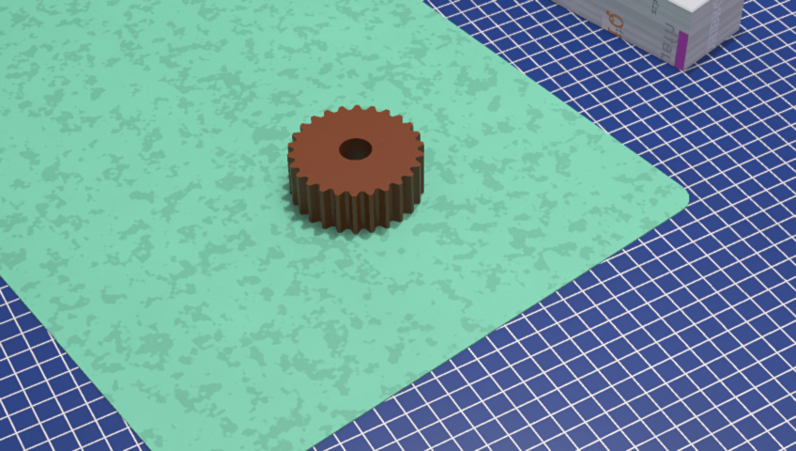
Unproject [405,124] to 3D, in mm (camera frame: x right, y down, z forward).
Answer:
(3, -46, 678)

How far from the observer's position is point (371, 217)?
2.146 ft

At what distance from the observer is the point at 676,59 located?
2.421 feet

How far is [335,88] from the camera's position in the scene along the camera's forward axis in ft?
2.404

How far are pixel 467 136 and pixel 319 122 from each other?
7.3 centimetres

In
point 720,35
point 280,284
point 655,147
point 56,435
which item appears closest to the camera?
point 56,435

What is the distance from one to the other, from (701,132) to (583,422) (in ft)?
0.609

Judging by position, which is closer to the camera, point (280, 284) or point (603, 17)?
point (280, 284)

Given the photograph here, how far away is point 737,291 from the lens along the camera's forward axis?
63.4cm

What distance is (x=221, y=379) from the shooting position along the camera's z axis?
60.2 cm

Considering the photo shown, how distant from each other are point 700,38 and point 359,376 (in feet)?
0.851

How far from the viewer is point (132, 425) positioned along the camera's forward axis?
0.586 m

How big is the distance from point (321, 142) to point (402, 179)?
43 millimetres

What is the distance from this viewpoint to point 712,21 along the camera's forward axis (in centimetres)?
73.5

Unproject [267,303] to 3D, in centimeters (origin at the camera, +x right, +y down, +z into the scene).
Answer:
(-5.5, 3.3, 63.1)

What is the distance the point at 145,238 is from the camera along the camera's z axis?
660 millimetres

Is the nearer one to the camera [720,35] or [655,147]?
[655,147]
